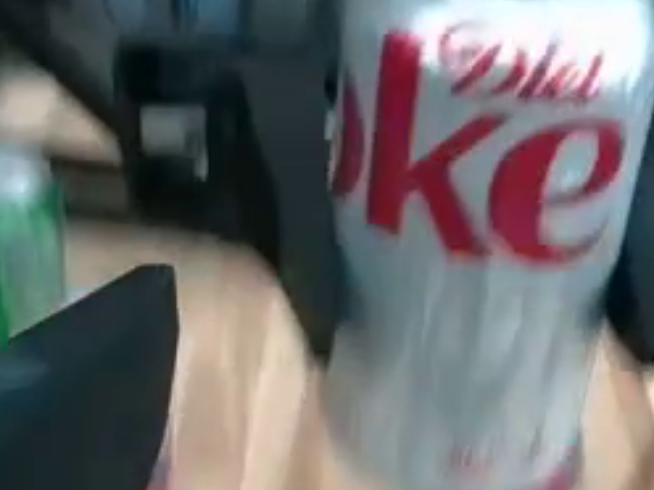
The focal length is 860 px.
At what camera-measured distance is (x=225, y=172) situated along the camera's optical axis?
225 mm

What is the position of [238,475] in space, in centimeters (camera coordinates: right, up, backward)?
(-4.9, -12.9, -50.2)

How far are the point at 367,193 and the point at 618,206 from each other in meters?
0.05

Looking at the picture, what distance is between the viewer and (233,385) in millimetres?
553

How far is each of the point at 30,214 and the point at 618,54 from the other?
0.41m

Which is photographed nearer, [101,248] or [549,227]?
[549,227]

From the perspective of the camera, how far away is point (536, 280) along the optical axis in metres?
0.16

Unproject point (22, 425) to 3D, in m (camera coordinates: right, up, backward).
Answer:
(-0.024, -0.014, -0.070)

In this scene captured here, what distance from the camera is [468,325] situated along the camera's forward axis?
0.17 meters

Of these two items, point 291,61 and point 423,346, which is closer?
point 423,346

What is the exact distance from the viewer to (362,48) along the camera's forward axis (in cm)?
16.1

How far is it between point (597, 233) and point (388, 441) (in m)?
0.06

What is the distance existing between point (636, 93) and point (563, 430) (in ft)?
0.26

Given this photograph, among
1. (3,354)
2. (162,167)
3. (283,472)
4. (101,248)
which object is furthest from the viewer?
(101,248)

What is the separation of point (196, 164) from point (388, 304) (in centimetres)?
9.2

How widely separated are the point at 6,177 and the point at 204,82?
0.30m

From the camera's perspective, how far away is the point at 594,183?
15.7cm

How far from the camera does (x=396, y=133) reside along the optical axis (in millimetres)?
158

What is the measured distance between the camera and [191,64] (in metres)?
0.22

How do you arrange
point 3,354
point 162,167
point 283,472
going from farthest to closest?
1. point 283,472
2. point 162,167
3. point 3,354

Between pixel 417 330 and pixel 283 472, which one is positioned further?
pixel 283 472

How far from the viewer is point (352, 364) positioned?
0.18 m

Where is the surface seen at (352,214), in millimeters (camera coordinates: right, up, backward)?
(5, 6, -173)
